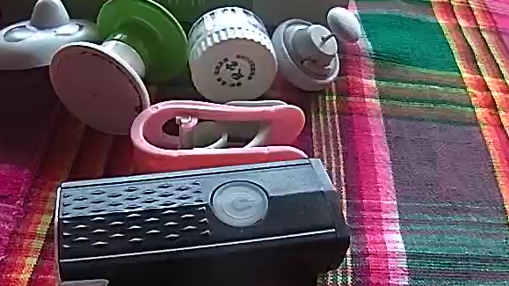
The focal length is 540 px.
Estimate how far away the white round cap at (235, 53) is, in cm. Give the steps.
Physical size ≈ 2.6 cm
Edge pixels: (188, 59), (274, 49)
Size in the image = √((274 - 188)² + (59 - 49)²) = 87 px
Distance = focal length · physical size / size in the image = 540 · 2.6 / 87 = 16.1 cm
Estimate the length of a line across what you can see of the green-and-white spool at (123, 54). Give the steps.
Physical size ≈ 4.3 cm
Edge pixels: (73, 114), (163, 7)
Size in the image = √((163 - 73)² + (114 - 7)²) = 140 px
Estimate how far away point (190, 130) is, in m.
0.148
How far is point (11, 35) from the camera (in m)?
0.165
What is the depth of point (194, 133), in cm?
14.9
